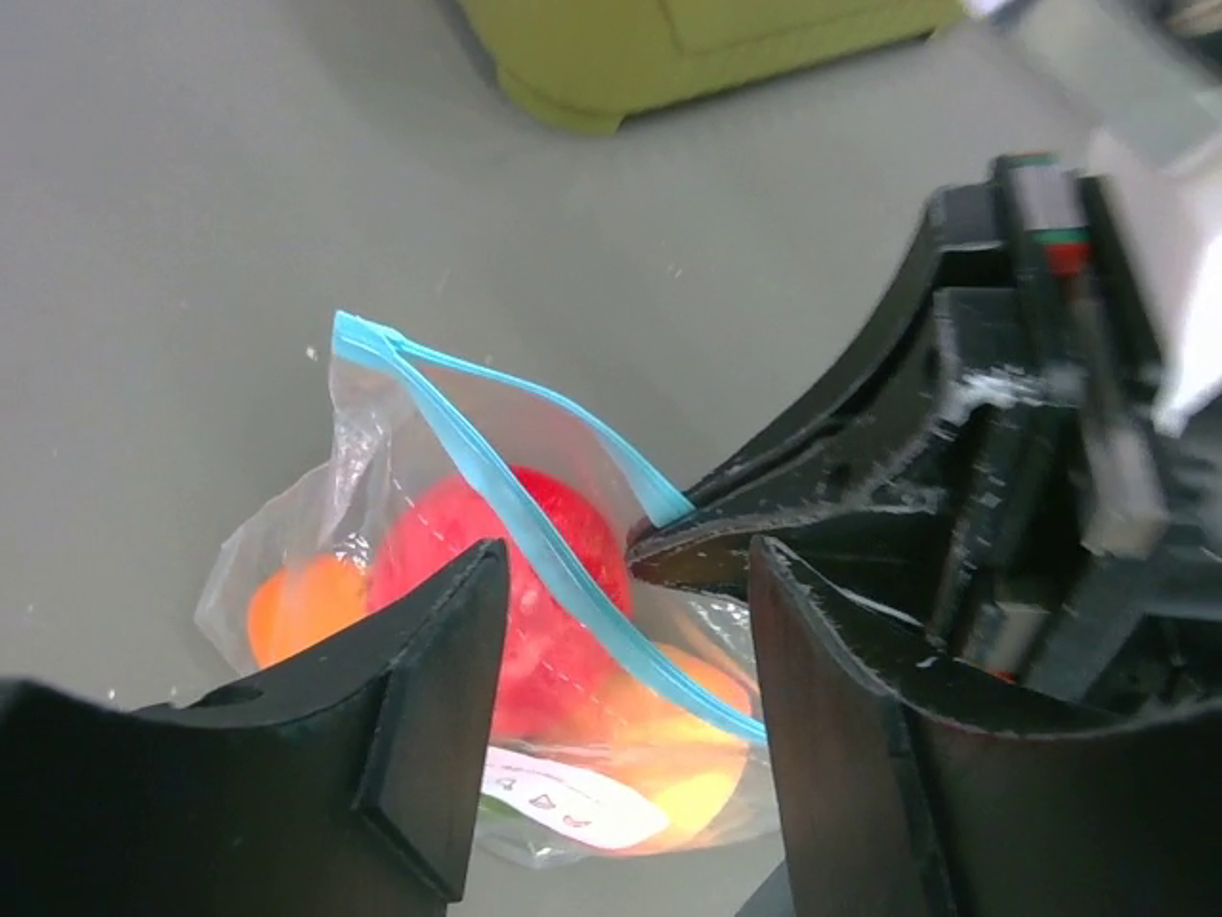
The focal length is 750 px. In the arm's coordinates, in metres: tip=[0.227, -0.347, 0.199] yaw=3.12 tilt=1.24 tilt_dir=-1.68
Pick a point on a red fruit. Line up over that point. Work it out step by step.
Red fruit: pixel (554, 667)
Going straight down, the gripper lands at: (580, 601)
Gap right in the picture ≈ -0.003 m
Gap up in the picture ≈ -0.014 m
Picture right, in the arm's axes = (cos(yaw), sin(yaw)) = (cos(3.12), sin(3.12)) = (-1.000, 0.022)
Picture up, in the arm's axes = (-sin(yaw), cos(yaw)) = (-0.022, -1.000)
Move = gap right × picture right + gap up × picture up = -0.003 × (-1.000, 0.022) + (-0.014) × (-0.022, -1.000) = (0.003, 0.014) m
Target = tip + move = (0.227, -0.347) + (0.003, 0.014) = (0.230, -0.333) m
Length of the move = √(0.003² + 0.014²) = 0.014 m
Lined up already (within 0.02 m)? 0.014 < 0.02, so yes
